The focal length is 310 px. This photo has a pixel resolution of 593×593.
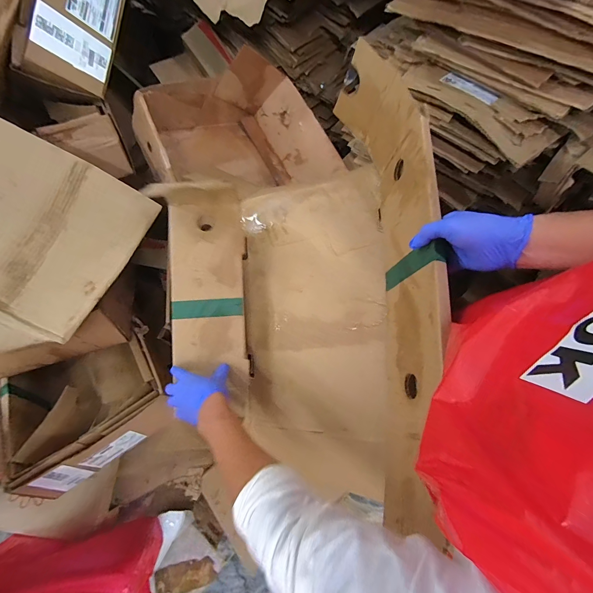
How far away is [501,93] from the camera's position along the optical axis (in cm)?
64.9

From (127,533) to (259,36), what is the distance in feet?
5.655

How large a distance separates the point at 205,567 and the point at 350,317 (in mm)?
1244

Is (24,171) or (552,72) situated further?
(24,171)

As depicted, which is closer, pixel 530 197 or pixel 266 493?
pixel 266 493

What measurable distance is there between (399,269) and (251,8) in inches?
34.00

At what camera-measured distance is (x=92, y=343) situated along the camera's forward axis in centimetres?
83.4

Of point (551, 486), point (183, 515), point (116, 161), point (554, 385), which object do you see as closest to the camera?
point (551, 486)

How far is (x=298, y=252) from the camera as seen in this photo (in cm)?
69.9

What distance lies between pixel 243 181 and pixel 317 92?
0.531 meters

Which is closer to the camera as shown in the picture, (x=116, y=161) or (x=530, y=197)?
(x=530, y=197)

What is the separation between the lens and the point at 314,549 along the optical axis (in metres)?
0.283

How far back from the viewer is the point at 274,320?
2.346 feet

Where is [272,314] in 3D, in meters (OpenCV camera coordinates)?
(-0.056, 0.043, 0.719)

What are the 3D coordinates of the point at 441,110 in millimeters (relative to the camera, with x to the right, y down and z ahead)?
(323, -412, 681)

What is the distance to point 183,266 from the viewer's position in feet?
2.246

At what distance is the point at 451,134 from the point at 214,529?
148.1 cm

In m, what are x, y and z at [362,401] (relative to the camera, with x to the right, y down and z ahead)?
(0.121, 0.193, 0.565)

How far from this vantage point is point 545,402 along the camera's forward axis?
20.1cm

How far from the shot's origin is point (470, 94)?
2.203ft

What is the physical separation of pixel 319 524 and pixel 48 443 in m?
0.827

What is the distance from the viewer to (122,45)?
110.1 centimetres

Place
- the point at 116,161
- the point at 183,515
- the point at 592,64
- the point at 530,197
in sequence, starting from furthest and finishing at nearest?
1. the point at 183,515
2. the point at 116,161
3. the point at 530,197
4. the point at 592,64
